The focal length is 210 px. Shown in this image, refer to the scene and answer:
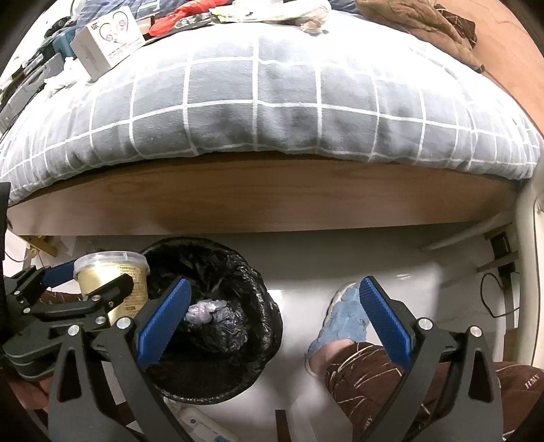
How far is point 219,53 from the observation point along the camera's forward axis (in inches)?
4.49

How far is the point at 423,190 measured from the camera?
242 mm

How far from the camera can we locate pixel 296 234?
0.60m

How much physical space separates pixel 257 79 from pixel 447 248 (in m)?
0.82

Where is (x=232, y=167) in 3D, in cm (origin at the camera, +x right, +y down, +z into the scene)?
(-4.3, -5.2, 19.3)

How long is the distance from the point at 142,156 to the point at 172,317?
13.5cm

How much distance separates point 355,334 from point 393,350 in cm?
43.8

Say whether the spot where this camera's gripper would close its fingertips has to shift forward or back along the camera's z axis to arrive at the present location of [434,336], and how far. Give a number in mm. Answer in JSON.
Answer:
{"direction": "back", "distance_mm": 78}

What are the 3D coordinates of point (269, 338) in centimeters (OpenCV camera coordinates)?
(-1.1, 16.7, 26.7)

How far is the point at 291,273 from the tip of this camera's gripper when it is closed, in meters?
0.44

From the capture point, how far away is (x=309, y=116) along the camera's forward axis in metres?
0.14

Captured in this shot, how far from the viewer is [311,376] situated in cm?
45.0

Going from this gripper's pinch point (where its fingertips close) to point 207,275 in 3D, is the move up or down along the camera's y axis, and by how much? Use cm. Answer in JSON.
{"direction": "down", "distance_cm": 7.1}

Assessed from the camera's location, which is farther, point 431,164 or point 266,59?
point 431,164

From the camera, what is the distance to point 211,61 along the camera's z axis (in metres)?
0.11

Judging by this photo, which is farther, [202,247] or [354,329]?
[354,329]

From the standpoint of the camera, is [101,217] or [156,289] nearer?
[101,217]

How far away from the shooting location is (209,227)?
312 millimetres

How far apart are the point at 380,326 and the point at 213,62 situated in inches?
7.61

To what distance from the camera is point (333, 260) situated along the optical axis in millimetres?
569

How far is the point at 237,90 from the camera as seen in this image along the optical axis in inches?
4.78

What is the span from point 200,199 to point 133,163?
3.64 inches

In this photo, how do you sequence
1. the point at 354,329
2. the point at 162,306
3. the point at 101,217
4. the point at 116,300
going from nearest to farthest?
the point at 162,306, the point at 116,300, the point at 101,217, the point at 354,329

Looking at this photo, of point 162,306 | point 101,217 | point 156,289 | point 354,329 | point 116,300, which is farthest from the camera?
point 354,329

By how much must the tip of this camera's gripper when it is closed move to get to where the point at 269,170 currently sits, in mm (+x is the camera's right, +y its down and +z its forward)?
(-8, -86, 72)

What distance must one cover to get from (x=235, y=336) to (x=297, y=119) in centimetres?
44.2

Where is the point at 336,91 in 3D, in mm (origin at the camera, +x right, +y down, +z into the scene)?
(43, -94, 127)
